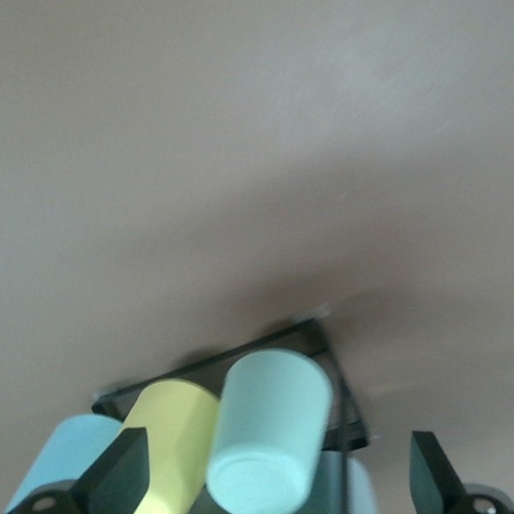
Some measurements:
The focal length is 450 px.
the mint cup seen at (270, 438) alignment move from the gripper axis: left 1 centimetre and down 4 centimetres
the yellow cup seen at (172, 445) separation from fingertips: 15 centimetres
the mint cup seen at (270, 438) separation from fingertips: 9 centimetres
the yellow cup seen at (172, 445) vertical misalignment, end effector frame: down 6 centimetres
